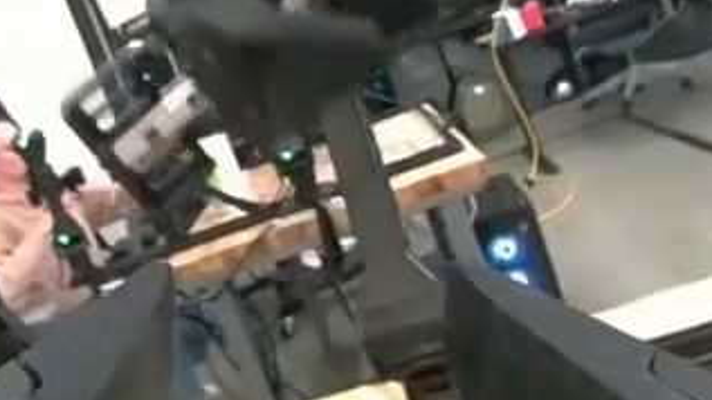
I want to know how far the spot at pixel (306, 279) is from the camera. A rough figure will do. About 1.6 m
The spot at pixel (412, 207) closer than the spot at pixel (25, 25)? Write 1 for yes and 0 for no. 1
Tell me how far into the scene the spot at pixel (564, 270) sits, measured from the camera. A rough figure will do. About 2.8 m
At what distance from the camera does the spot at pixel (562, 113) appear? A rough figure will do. About 4.6 m
